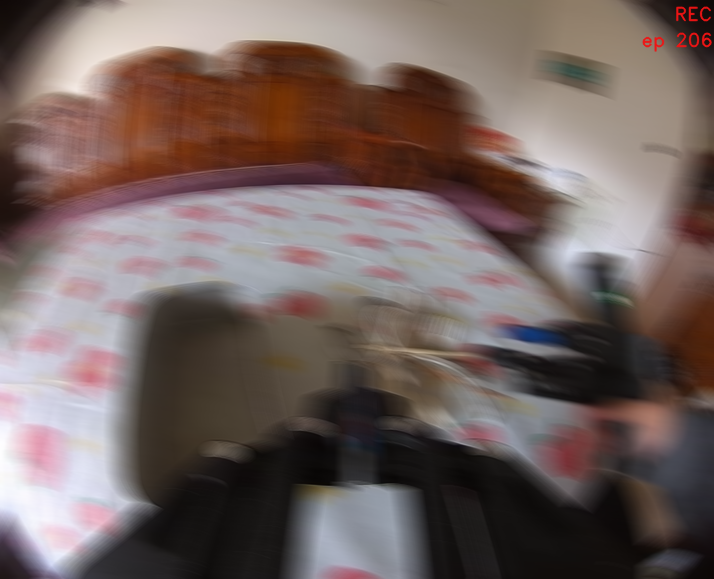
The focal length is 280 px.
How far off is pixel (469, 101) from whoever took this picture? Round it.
125 centimeters
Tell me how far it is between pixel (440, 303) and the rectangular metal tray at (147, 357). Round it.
37 centimeters
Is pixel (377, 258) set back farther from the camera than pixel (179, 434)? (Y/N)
Y
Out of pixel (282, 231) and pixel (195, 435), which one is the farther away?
Pixel (282, 231)
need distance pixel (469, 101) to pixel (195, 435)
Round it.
193 centimeters
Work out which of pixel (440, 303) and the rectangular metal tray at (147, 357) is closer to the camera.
The rectangular metal tray at (147, 357)
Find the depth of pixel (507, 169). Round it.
117 centimeters
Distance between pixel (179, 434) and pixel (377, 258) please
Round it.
37 centimeters
